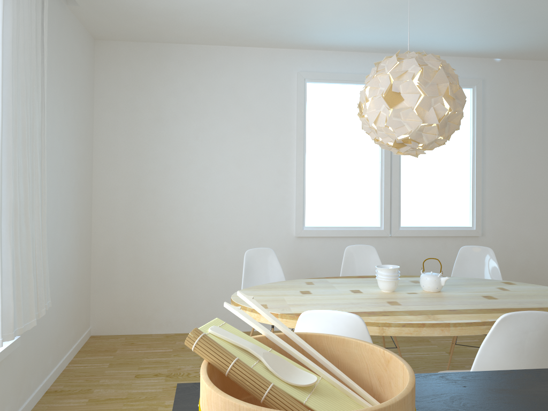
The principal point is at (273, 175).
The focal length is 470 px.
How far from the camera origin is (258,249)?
3695mm

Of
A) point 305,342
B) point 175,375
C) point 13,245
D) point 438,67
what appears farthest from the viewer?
point 175,375

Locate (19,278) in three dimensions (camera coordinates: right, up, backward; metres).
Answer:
(-1.30, -0.53, -2.43)

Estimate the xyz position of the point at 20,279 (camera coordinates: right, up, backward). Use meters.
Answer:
(-1.30, -0.53, -2.43)

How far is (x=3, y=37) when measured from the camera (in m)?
2.37

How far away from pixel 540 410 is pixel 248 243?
142 inches

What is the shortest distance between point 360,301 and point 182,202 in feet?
7.25

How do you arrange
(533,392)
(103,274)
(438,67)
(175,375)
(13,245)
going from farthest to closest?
1. (103,274)
2. (175,375)
3. (438,67)
4. (13,245)
5. (533,392)

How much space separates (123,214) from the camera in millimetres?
4357

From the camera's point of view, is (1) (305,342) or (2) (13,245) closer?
(1) (305,342)

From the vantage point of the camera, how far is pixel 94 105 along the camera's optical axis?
434 cm

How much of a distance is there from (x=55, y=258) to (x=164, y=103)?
173 cm

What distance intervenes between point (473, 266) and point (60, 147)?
339cm

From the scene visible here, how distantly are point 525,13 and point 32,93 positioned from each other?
346 centimetres

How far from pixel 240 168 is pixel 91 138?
4.50 ft

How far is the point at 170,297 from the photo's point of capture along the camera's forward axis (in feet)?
14.4

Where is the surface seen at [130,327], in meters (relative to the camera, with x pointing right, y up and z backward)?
(-1.32, -1.40, -4.35)

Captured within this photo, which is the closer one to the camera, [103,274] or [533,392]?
[533,392]

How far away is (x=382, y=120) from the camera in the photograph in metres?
2.72

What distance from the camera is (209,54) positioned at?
176 inches

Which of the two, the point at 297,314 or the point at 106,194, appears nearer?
the point at 297,314

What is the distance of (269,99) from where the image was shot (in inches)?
179

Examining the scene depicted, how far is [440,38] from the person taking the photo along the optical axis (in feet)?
13.8
